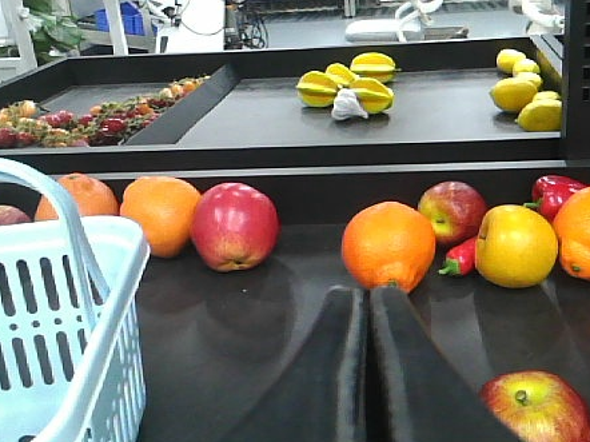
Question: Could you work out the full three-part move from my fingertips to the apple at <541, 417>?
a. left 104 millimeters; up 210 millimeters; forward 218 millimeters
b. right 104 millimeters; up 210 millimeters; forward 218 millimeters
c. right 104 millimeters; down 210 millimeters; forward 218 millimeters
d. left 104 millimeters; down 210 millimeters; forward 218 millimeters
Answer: c

